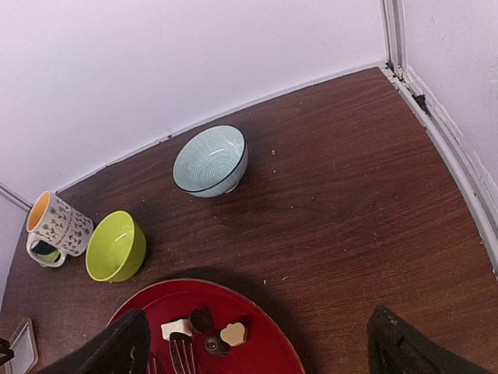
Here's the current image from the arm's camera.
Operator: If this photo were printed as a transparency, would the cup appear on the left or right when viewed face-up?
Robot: left
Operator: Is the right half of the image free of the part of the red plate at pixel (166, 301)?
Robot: yes
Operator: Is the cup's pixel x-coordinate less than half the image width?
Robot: yes
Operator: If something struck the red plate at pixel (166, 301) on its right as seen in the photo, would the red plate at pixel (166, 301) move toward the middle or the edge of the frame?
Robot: the edge
